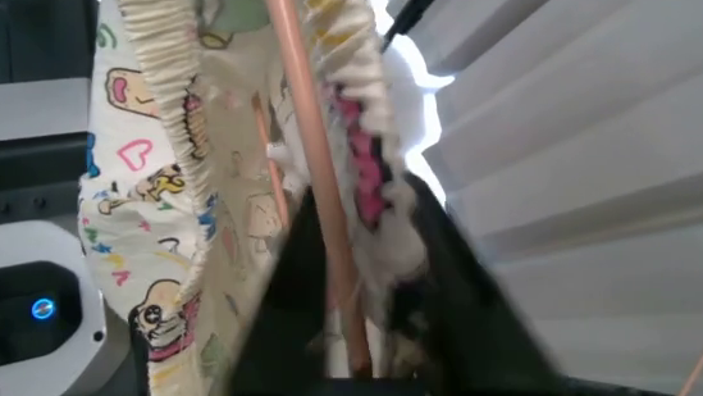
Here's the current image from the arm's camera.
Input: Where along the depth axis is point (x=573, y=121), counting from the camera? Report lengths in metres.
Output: 0.973 metres
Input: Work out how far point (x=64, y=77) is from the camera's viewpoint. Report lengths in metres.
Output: 0.338 metres
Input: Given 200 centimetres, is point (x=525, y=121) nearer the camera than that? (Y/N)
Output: Y
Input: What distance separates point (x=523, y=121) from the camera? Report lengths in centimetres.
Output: 110.3 centimetres
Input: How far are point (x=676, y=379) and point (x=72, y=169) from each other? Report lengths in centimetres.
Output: 105.4 centimetres
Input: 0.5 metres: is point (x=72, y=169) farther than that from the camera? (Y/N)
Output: N
